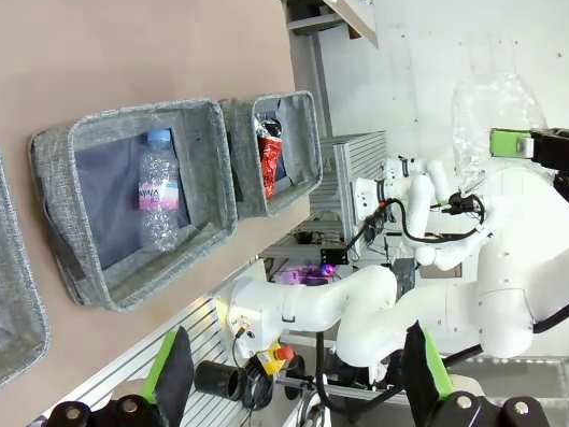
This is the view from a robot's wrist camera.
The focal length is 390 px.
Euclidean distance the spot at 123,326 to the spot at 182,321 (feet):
1.0
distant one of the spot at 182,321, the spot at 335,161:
spot at 335,161
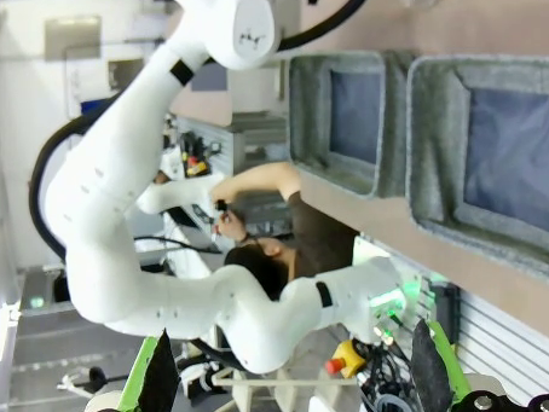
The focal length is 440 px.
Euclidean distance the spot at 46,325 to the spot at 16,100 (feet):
9.9
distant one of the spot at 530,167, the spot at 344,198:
spot at 344,198
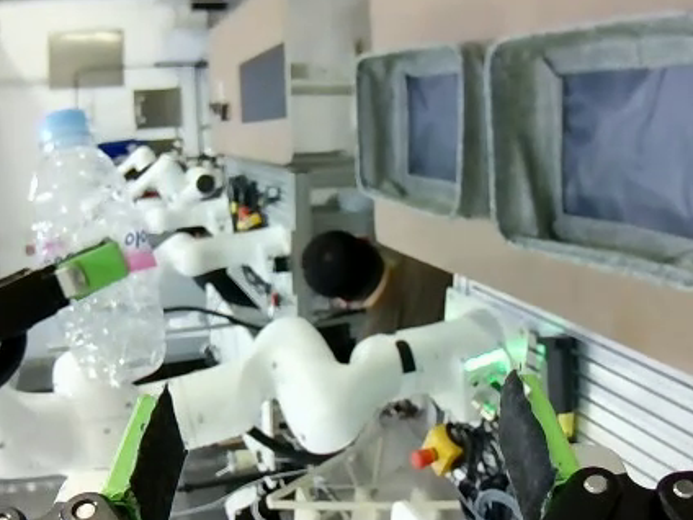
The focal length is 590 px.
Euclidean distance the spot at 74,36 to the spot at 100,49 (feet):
1.0
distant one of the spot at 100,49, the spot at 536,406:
spot at 100,49
